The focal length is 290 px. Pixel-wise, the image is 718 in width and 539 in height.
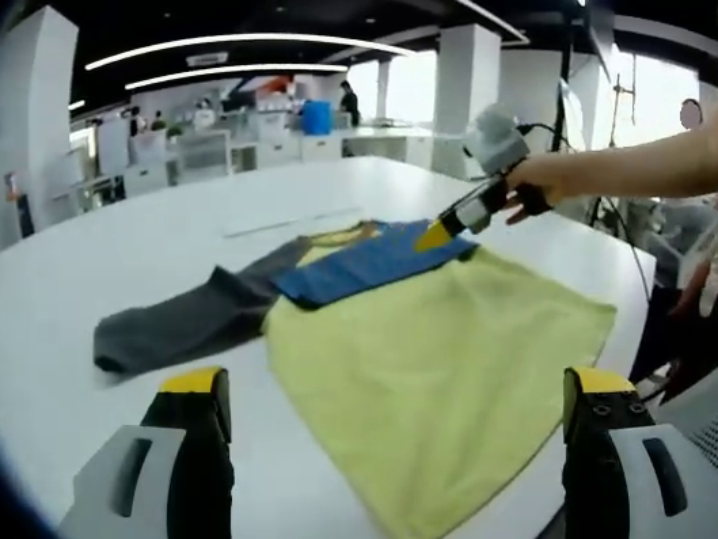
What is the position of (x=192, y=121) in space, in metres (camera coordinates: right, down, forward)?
(-3.607, -2.945, 4.698)

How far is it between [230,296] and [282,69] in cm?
715.4

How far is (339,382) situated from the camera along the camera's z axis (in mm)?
230

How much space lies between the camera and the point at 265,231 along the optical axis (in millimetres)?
509

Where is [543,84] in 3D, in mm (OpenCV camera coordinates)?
(3004, -3088, 3340)

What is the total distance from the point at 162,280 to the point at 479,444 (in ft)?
1.44

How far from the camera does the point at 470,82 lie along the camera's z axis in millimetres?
3378

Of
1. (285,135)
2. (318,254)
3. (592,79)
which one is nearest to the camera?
(318,254)

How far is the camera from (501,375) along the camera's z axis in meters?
0.23

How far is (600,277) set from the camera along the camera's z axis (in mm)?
349

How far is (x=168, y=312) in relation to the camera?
11.55 inches

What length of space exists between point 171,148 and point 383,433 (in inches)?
96.16

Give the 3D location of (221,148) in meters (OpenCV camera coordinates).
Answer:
(-1.088, -0.898, 1.910)

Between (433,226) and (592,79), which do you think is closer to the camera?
(433,226)

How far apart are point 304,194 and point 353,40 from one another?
5.66 metres

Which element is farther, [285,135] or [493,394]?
[285,135]

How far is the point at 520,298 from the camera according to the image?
0.32 meters

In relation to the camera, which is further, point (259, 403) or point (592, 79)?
point (592, 79)

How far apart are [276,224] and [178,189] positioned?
591 millimetres

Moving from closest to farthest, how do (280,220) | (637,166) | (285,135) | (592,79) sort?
(637,166)
(280,220)
(285,135)
(592,79)

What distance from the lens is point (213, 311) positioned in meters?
0.30

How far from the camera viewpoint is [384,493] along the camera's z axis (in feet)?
0.48

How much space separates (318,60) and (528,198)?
291.73 inches
